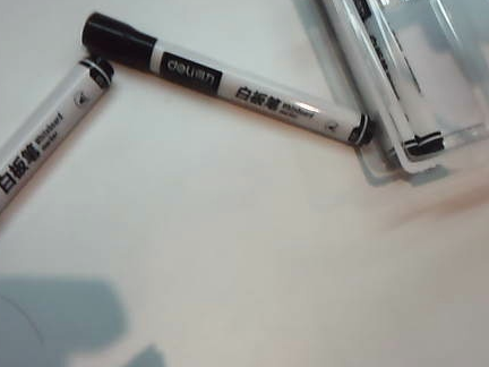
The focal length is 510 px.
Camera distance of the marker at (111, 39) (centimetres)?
23.5
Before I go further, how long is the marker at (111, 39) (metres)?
0.145
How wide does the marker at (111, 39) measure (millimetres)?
15
